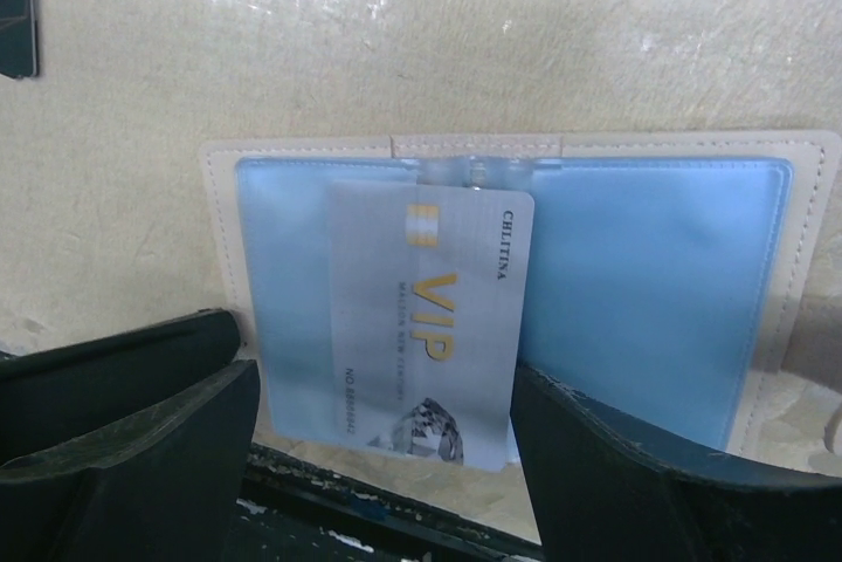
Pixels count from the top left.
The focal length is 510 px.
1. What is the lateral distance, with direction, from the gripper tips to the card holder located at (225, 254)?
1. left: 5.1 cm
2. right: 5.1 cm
1
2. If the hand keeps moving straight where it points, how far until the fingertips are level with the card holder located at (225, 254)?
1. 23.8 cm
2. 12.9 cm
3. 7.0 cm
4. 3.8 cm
4
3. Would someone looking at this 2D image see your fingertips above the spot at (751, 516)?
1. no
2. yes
2
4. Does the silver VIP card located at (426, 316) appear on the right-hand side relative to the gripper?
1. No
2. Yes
2
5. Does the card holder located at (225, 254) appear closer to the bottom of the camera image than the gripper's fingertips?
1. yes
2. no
2
